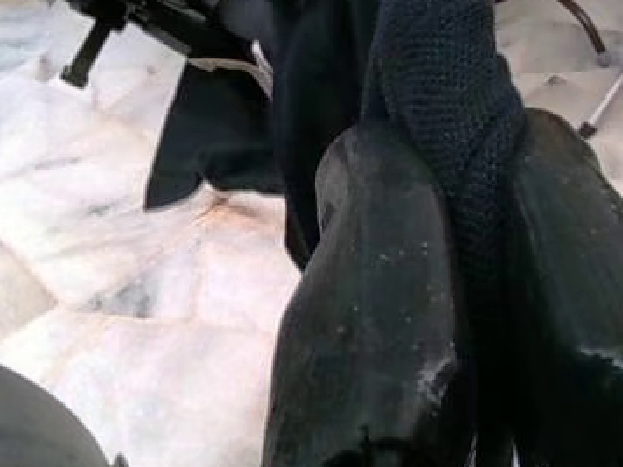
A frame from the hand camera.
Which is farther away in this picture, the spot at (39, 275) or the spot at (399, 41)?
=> It would be the spot at (39, 275).
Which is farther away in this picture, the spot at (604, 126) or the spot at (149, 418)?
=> It would be the spot at (604, 126).
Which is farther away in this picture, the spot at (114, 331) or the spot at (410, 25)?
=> It would be the spot at (114, 331).
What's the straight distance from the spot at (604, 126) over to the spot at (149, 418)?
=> 0.936m or so.
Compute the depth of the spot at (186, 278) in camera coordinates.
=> Depth: 1.151m.
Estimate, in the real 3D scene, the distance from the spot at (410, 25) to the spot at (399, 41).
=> Straight line: 0.002m.
